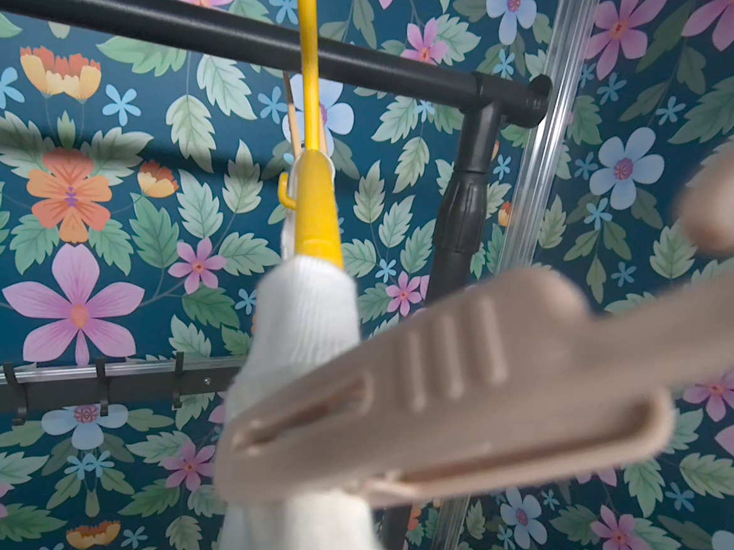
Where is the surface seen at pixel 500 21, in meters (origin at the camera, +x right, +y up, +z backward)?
(0.160, 0.286, -0.561)

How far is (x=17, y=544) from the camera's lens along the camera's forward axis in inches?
17.17

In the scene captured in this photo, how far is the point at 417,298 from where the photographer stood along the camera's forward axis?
0.606 metres

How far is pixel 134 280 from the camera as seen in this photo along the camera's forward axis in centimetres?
42.9

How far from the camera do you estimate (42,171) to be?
1.221ft

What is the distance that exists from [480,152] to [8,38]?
1.279 ft

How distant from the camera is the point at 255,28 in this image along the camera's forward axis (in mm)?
216

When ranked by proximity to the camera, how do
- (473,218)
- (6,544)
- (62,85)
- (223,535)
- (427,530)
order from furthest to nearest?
(427,530), (6,544), (62,85), (473,218), (223,535)

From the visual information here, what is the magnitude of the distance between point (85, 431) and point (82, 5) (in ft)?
1.407

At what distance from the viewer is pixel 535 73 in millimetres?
607

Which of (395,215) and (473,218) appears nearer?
(473,218)

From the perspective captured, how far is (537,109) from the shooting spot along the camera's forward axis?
0.963 feet

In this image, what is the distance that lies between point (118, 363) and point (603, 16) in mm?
697

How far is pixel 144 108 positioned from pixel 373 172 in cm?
25.4

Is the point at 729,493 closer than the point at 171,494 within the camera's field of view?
Yes

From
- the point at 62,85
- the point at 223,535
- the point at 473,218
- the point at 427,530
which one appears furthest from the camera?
the point at 427,530

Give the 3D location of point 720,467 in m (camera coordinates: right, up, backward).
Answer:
(0.356, -0.184, -0.444)

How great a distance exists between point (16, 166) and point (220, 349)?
25.7 cm

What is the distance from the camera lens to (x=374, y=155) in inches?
20.53

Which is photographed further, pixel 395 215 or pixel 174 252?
pixel 395 215

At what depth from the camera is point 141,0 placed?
193mm

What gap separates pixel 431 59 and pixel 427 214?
169mm

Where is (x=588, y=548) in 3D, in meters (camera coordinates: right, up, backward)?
(0.292, -0.342, -0.558)
